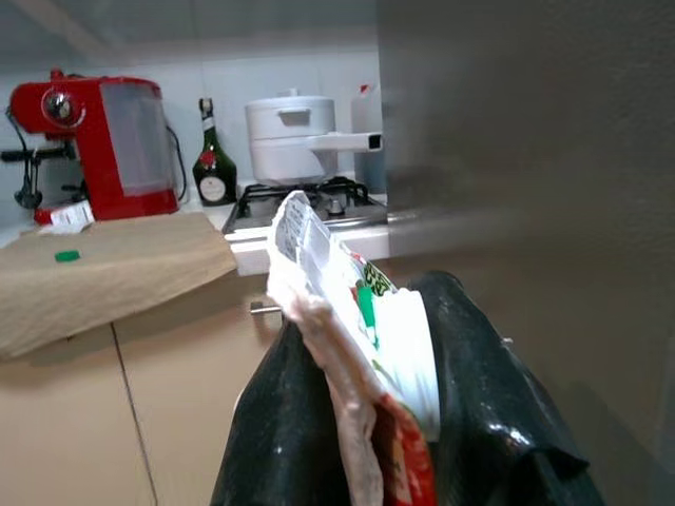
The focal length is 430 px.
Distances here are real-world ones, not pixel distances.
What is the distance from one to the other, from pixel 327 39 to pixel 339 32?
3.2 centimetres

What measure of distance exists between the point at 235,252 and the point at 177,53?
63.5cm

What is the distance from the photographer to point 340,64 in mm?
1021

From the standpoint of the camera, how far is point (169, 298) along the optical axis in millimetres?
536

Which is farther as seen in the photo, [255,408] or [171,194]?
[171,194]

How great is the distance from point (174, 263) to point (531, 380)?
520mm

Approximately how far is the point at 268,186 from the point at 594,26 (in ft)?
2.463

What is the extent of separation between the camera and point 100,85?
773mm

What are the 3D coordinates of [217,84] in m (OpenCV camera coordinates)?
(-0.285, -0.391, 0.981)

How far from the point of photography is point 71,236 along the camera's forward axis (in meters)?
0.711

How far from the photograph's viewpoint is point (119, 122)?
802mm

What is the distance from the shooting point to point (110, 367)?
56.5 centimetres

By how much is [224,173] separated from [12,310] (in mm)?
518

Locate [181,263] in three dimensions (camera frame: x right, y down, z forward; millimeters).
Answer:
(-197, 10, 529)

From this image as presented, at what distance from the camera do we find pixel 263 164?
0.854 metres

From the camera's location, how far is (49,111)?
0.772m

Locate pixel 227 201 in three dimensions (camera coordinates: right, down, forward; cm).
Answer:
(-25.5, -11.7, 95.5)

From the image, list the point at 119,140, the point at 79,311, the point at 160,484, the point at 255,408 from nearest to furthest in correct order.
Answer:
the point at 255,408, the point at 79,311, the point at 160,484, the point at 119,140

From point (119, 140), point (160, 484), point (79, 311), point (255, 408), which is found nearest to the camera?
point (255, 408)

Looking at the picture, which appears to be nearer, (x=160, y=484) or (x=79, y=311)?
(x=79, y=311)

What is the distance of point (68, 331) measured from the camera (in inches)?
20.38

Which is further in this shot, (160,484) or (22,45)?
(22,45)

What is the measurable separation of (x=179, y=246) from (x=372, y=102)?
0.522m
